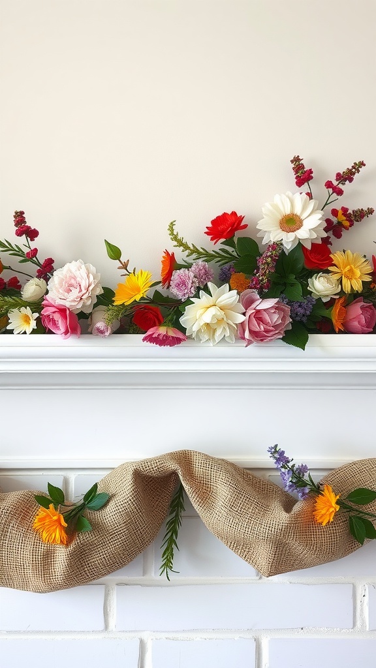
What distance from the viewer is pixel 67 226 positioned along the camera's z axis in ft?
2.54

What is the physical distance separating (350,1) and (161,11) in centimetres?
31

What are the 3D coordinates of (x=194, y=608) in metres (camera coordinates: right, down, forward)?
(0.01, 0.47, 0.78)

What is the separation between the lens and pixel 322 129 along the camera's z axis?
769mm

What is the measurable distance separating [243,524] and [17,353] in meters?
0.42

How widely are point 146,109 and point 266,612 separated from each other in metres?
0.88

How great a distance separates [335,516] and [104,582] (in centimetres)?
40

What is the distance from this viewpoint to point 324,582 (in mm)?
788

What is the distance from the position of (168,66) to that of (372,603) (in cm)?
98

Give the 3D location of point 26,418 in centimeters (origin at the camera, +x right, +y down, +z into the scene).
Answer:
(-27, 14, 77)

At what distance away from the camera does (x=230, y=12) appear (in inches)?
30.0

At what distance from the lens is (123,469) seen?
2.36 feet

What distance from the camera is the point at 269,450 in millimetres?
707

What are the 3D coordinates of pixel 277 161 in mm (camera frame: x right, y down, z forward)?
(151, -291, 771)

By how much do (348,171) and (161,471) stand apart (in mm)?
550

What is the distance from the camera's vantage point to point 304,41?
0.77 m

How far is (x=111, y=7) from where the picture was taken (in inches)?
30.0

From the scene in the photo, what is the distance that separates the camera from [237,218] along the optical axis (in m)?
0.72
